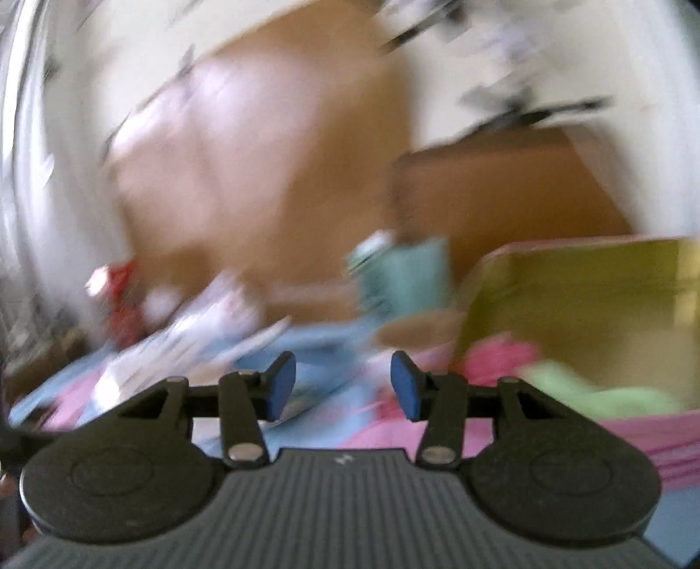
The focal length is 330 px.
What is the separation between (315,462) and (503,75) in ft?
1.550

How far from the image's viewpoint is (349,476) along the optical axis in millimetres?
50

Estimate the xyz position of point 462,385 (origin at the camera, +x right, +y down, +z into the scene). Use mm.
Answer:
(34, 29, 85)

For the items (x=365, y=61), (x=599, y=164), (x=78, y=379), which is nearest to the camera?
(x=599, y=164)

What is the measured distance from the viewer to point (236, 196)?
1.870 feet

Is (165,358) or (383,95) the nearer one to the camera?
(165,358)

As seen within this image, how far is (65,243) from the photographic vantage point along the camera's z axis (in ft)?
2.194

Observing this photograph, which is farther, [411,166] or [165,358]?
[411,166]

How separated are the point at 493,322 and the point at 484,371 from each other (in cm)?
18.9

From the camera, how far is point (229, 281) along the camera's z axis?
2.011ft

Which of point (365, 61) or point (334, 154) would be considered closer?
point (365, 61)

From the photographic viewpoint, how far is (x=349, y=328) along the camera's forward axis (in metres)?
0.478

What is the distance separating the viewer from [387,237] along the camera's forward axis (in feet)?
1.586

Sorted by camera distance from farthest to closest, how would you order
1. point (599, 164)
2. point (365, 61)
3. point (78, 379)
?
point (78, 379) > point (365, 61) > point (599, 164)

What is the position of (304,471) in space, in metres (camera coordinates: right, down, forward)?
(-0.007, 0.034, 0.051)

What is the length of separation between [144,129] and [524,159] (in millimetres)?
769

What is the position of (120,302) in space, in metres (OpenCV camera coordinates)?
(-0.482, 0.041, 0.583)

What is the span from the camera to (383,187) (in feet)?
1.553

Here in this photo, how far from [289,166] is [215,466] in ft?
1.696

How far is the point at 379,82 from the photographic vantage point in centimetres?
40.5

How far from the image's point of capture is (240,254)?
2.006 feet

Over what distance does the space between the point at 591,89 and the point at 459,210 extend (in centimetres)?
30.2

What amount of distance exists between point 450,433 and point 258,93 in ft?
1.886
